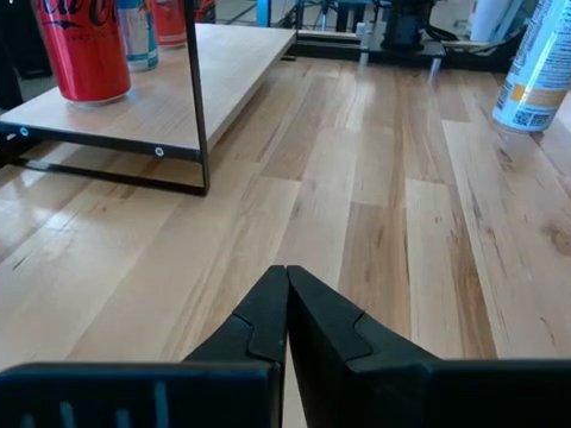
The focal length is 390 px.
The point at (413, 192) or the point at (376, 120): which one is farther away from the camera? The point at (376, 120).
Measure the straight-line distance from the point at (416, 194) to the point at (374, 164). About 5.6 centimetres.
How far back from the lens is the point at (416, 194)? About 33.7 centimetres.
